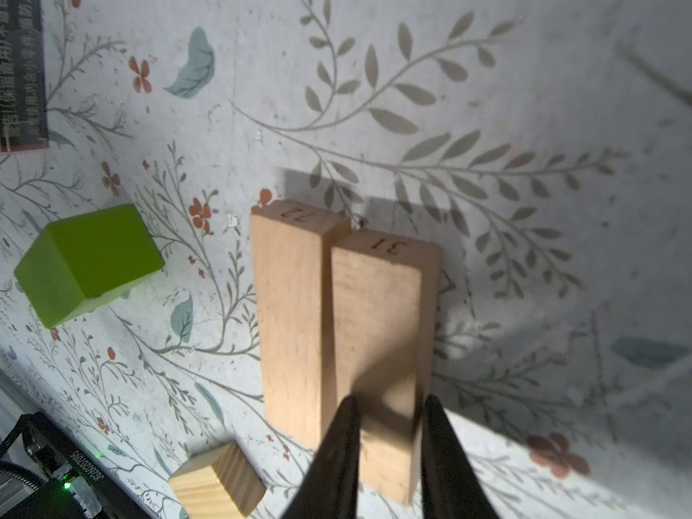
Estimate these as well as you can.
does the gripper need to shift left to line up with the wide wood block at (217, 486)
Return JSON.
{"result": true}
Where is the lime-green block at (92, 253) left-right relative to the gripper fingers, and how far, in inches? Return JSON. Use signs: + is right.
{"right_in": -4.4}
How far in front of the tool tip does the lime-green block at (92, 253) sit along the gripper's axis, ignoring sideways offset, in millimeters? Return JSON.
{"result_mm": 48}
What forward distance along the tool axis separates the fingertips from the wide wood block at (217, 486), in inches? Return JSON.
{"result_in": 1.0}
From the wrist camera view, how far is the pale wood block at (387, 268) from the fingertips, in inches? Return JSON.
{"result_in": 1.8}
